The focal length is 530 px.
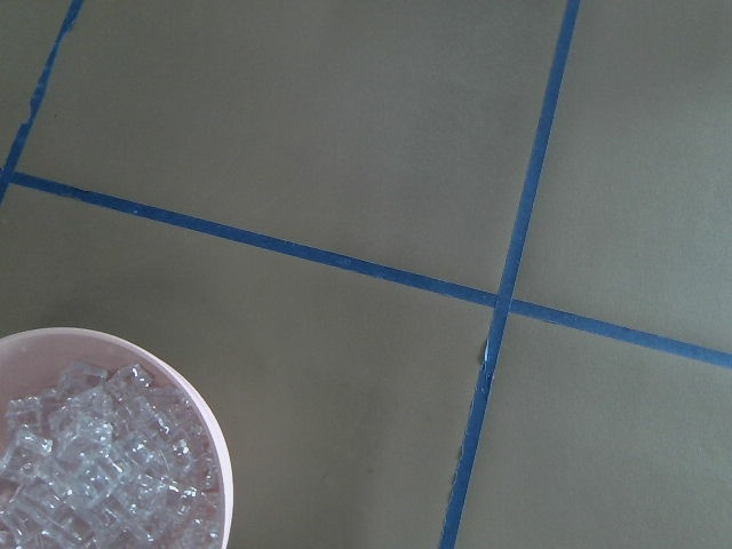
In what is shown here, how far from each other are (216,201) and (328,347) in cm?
14.3

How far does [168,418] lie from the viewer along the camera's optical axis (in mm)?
342

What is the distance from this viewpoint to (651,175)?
0.40 metres

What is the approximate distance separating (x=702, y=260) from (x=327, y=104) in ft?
1.01

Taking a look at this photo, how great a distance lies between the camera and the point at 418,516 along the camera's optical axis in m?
0.37

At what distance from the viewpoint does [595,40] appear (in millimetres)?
422

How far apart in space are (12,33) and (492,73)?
0.40 meters

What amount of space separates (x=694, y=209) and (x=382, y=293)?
0.793 feet

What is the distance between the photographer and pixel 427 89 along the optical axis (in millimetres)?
420

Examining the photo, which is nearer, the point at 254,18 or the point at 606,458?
the point at 606,458

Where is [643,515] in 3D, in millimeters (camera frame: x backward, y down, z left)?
(-360, 166, -189)

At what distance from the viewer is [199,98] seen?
42.7cm

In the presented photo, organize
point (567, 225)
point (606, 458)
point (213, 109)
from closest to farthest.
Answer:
point (606, 458), point (567, 225), point (213, 109)

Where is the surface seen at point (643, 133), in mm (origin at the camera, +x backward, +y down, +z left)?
(-407, -108, -213)

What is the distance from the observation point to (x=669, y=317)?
382 mm

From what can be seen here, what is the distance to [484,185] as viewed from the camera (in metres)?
0.41

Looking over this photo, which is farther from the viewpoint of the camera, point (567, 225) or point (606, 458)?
point (567, 225)
